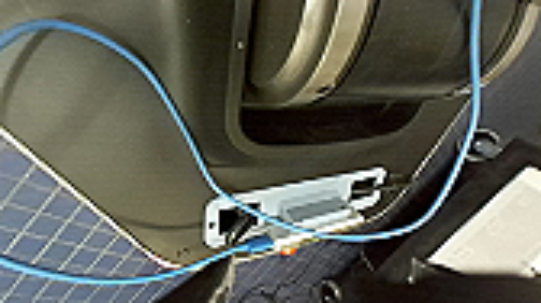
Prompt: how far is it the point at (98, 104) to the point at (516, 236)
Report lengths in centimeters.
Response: 115.4 centimeters

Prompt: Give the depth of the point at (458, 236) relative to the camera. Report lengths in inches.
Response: 37.0 inches

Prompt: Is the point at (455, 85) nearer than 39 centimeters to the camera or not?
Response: Yep

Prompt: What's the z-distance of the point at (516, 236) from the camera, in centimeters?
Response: 87.8 centimeters

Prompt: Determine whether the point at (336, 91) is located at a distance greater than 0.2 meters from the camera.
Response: Nope

